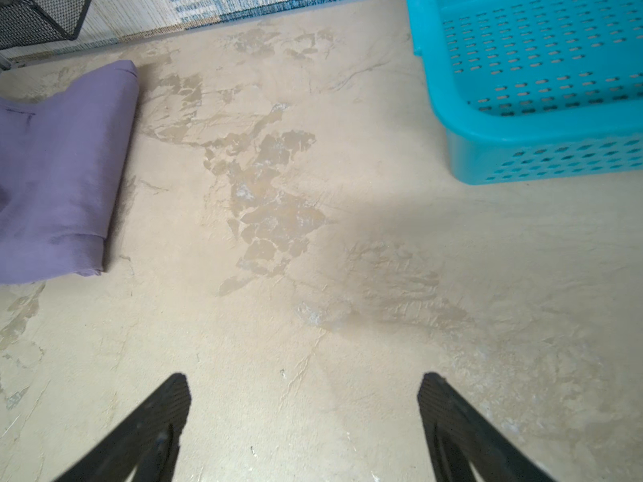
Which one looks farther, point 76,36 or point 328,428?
point 76,36

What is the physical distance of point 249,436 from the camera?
20.3cm

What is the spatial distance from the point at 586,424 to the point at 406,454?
0.350ft

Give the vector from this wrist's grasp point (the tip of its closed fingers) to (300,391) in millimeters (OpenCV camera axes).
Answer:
(-11, 56, 111)

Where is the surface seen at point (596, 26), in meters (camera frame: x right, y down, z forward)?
(0.238, -0.174, 0.251)

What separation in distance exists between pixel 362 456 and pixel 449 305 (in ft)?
0.378

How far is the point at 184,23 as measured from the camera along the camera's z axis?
40.6cm

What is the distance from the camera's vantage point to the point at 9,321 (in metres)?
0.281

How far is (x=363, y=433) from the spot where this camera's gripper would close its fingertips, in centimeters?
12.6

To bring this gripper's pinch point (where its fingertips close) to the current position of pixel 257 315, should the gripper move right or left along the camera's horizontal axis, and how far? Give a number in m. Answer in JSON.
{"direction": "left", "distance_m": 0.050}

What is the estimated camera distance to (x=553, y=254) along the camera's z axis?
0.673 feet

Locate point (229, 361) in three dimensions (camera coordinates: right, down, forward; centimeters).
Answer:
(-7.8, 9.4, 22.3)

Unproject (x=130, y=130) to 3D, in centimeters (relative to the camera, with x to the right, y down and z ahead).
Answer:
(-25.1, -13.5, 33.6)

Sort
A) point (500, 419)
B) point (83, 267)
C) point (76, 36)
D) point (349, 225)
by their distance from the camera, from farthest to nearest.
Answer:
1. point (76, 36)
2. point (83, 267)
3. point (349, 225)
4. point (500, 419)

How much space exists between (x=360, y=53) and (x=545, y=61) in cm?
16.8

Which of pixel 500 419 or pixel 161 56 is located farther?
pixel 161 56

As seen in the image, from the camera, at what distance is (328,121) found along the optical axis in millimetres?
280

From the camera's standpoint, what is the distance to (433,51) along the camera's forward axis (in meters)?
0.148

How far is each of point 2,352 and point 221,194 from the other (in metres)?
0.288

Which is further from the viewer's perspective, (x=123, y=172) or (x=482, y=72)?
(x=123, y=172)

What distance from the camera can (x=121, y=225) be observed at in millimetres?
293

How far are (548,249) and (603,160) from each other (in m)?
0.060

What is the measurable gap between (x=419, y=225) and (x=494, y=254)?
56mm

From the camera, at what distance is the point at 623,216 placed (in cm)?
20.5

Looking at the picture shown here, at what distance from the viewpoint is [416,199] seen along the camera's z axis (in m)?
0.236

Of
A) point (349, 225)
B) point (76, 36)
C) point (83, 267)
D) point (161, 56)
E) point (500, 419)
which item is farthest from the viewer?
point (161, 56)

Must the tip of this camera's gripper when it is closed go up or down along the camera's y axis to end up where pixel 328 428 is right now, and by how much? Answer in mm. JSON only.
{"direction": "down", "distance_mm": 75}
